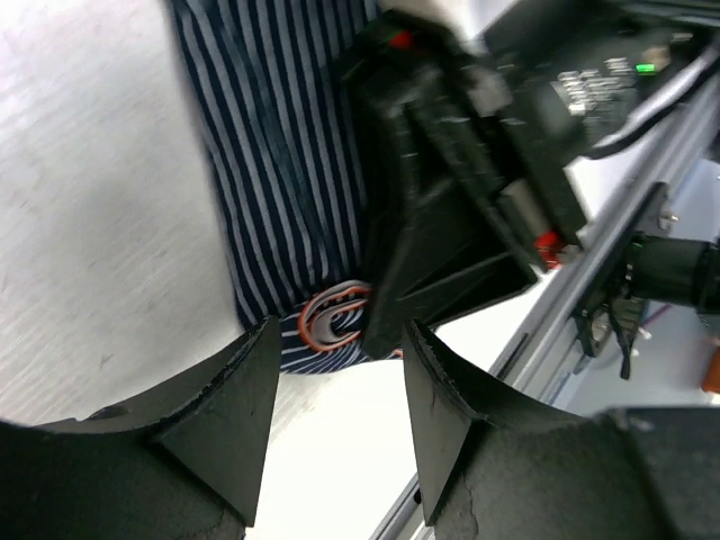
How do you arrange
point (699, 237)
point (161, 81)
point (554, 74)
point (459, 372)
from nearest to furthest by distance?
point (459, 372)
point (554, 74)
point (161, 81)
point (699, 237)

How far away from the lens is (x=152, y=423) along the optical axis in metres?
0.07

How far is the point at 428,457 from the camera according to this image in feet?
0.33

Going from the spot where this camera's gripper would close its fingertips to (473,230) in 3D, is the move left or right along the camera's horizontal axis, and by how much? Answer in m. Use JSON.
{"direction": "right", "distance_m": 0.049}

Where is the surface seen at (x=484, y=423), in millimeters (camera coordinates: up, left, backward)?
(-21, -18, -63)

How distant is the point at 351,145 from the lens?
0.20 m

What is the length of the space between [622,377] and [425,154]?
17.43 inches

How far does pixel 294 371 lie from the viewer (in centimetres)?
19.5

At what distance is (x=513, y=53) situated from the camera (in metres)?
0.14

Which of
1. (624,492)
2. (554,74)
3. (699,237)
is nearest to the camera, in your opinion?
(624,492)

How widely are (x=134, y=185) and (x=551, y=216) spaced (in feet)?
0.48

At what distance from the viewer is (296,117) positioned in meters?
0.18

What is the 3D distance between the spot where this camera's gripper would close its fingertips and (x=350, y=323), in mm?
42

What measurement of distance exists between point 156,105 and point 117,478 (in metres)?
0.14

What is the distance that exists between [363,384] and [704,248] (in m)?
0.34

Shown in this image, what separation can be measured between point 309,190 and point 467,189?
75mm

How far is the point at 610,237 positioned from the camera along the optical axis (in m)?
0.41

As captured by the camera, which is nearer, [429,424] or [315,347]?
[429,424]

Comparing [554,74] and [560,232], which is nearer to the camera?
[554,74]

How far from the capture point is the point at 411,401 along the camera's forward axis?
0.13m

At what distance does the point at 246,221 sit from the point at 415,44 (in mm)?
90

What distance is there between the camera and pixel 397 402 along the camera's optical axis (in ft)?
0.84

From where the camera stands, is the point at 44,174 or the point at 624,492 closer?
the point at 624,492

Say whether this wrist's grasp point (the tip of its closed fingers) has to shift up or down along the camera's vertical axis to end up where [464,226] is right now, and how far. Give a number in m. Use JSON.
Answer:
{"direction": "up", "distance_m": 0.035}

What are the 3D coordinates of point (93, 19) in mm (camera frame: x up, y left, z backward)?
(81, 84, -139)

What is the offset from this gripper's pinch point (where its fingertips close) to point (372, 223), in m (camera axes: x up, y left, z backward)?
(0.038, -0.011, -0.033)

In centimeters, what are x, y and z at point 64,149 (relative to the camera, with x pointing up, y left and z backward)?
(4.0, 9.4, -14.0)
